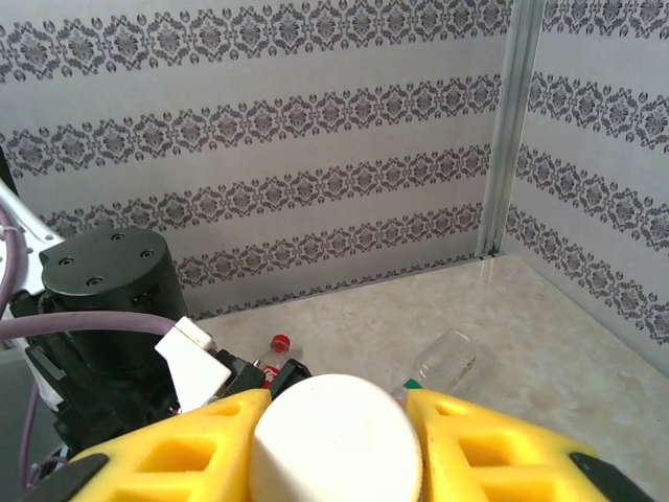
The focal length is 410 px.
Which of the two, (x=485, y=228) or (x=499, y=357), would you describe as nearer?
(x=499, y=357)

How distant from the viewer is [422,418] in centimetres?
7.8

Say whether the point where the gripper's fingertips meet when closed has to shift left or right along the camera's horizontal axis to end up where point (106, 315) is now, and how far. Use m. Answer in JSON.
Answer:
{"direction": "left", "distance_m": 0.099}

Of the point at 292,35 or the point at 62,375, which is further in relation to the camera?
the point at 292,35

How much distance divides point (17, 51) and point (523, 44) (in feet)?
2.613

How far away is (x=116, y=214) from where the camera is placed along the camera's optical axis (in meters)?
0.699

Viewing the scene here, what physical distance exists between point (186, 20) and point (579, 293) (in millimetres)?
799

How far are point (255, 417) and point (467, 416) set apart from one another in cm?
4.1

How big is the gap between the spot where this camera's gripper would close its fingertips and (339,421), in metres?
0.014

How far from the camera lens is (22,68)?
564 mm

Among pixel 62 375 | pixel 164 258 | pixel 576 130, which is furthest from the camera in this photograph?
pixel 576 130

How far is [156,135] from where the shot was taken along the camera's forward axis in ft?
2.152

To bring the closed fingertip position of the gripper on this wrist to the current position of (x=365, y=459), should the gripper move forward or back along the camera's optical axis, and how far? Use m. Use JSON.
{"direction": "back", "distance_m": 0.019}

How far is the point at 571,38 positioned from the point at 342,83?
0.377 m

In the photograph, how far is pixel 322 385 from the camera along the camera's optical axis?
8.6cm

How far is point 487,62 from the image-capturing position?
74.9 centimetres

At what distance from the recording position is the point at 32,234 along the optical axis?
0.985 ft

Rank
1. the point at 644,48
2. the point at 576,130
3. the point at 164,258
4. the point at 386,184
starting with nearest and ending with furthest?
the point at 164,258, the point at 644,48, the point at 576,130, the point at 386,184

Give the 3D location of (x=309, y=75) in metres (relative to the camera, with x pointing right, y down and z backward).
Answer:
(-0.041, -0.296, -0.676)

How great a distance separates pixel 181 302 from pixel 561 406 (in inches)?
22.60

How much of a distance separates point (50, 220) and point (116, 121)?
7.98 inches

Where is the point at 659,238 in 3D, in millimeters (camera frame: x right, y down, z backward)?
(471, -24, -590)

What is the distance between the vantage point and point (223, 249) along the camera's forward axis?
789 millimetres

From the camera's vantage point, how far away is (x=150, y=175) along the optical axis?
2.241ft

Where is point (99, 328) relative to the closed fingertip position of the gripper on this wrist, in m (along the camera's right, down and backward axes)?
(-0.102, -0.004, -0.082)

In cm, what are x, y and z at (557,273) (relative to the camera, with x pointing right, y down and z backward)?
(43.5, 3.5, -79.7)

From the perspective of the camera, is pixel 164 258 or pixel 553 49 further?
pixel 553 49
